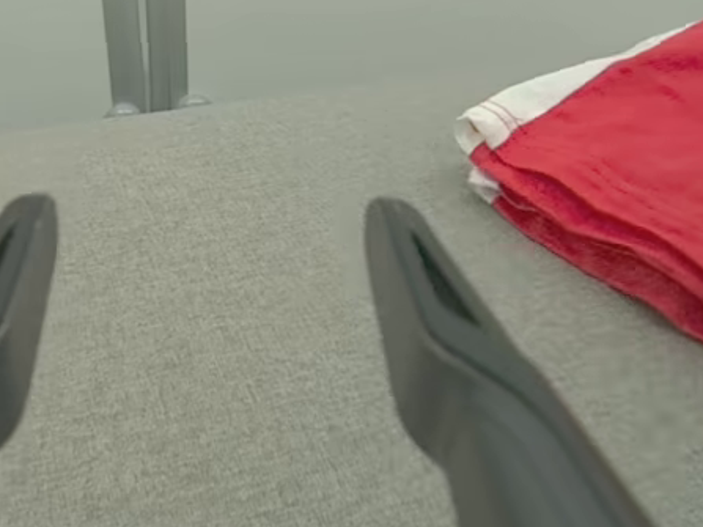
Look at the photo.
Straight-line distance, the surface at (x=502, y=425) to the surface at (x=101, y=359)?
A. 0.118 m
B. 0.193 m
C. 0.512 m
D. 0.314 m

B. 0.193 m

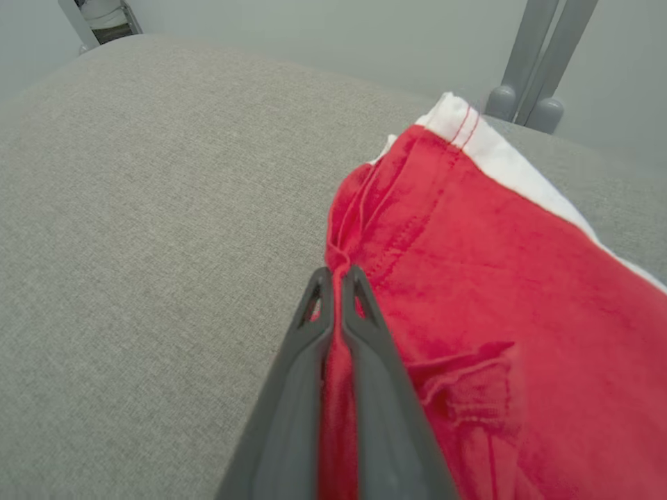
Straight-line distance, the surface at (x=633, y=119) to the surface at (x=39, y=339)?
A. 1.027 m
B. 0.690 m

B. 0.690 m

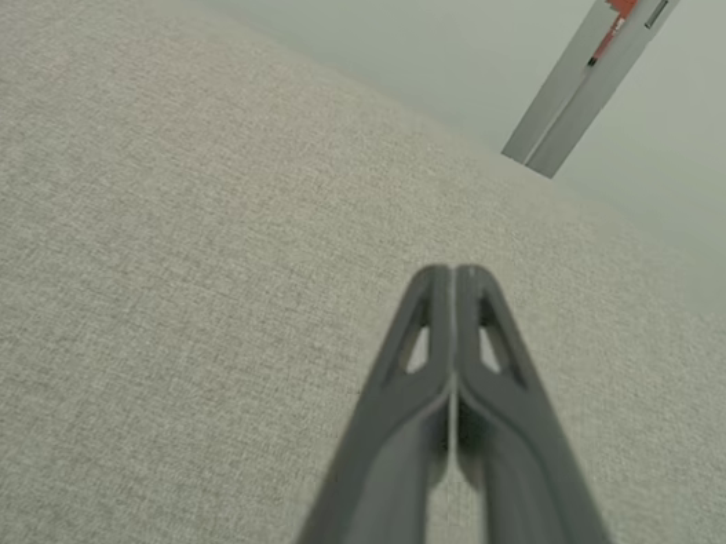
Straight-line distance, the surface at (x=678, y=233) to the surface at (x=604, y=442)?
A. 0.249 m
B. 0.153 m
C. 0.657 m
D. 0.404 m

C. 0.657 m

